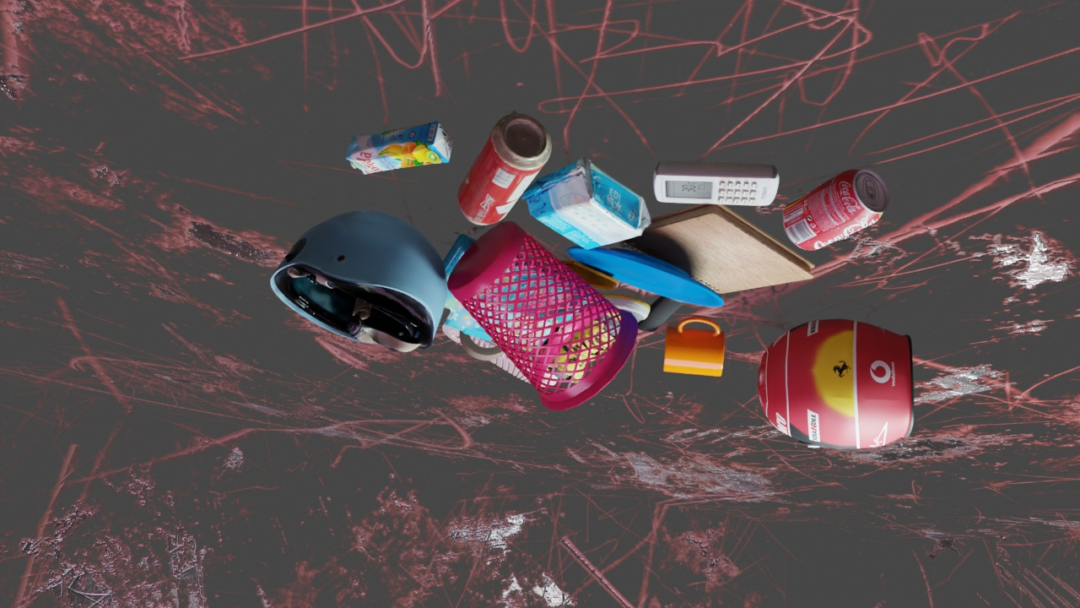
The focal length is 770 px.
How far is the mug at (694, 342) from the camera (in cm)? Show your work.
Opposite edges: (665, 346), (725, 346)
Real span parallel to the image plane ≈ 10.1 cm
Span in pixels = 725 − 665 = 60 px
Distance from the camera = focal length × real span ÷ span in pixels = 770 × 10.1 ÷ 60 = 129.6 cm
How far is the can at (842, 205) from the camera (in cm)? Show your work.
Opposite edges: (786, 235), (885, 184)
Real span parallel to the image plane ≈ 12.4 cm
Span in pixels = √((885 − 786)² + (235 − 184)²) = 111 px
Distance from the camera = focal length × real span ÷ span in pixels = 770 × 12.4 ÷ 111 = 86.0 cm
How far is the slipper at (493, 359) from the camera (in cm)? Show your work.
Opposite edges: (442, 326), (529, 383)
Real span parallel to the image plane ≈ 19.5 cm
Span in pixels = √((529 − 442)² + (383 − 326)²) = 104 px
Distance from the camera = focal length × real span ÷ span in pixels = 770 × 19.5 ÷ 104 = 144.4 cm
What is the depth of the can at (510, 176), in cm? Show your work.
Opposite edges: (536, 120), (469, 221)
Real span parallel to the image plane ≈ 13.9 cm
Span in pixels = √((536 − 469)² + (221 − 120)²) = 121 px
Distance from the camera = focal length × real span ÷ span in pixels = 770 × 13.9 ÷ 121 = 88.5 cm
